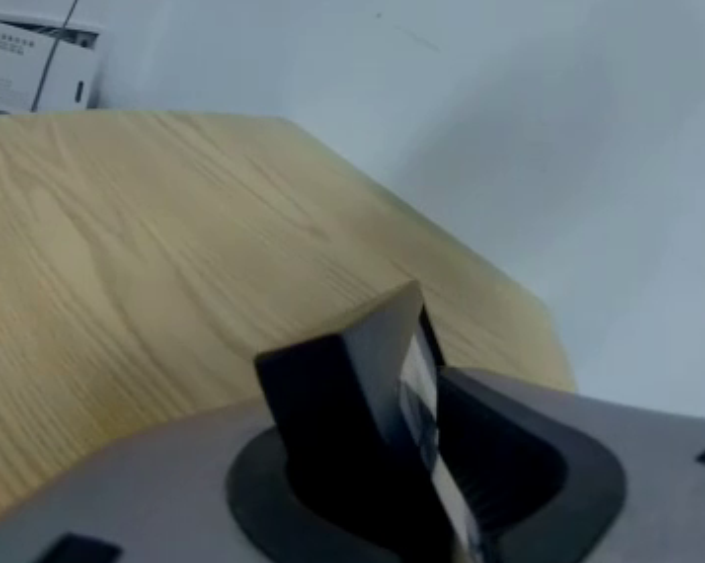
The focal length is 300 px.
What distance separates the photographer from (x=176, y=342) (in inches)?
6.00

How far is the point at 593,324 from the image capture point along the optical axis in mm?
456

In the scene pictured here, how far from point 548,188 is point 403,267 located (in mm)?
290

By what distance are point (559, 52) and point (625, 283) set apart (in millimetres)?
420

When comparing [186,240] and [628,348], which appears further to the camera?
[628,348]

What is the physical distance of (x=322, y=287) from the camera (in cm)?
23.8

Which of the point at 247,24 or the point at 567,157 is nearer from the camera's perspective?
the point at 567,157

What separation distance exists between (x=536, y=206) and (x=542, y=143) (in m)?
0.105

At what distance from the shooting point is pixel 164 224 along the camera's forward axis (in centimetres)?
20.1

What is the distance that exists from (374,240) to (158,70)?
2.380 feet

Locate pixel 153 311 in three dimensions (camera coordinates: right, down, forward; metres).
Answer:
(-0.108, 0.019, 0.157)

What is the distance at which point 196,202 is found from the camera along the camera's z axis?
233mm

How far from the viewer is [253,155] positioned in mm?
340

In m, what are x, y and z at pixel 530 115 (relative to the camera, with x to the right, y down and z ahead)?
(0.265, -0.248, 0.350)

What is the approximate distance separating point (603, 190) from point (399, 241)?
0.348 m

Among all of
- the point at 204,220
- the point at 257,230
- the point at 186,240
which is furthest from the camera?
the point at 257,230

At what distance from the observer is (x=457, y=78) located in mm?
368

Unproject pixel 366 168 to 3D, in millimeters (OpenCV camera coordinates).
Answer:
(20, -194, 493)

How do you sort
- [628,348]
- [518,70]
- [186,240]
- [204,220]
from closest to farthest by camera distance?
[186,240] → [204,220] → [518,70] → [628,348]

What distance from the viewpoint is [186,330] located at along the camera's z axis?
16.0 centimetres

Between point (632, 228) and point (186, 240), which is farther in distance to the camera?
point (632, 228)

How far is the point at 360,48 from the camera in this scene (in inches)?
15.84

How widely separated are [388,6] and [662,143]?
1.687 feet
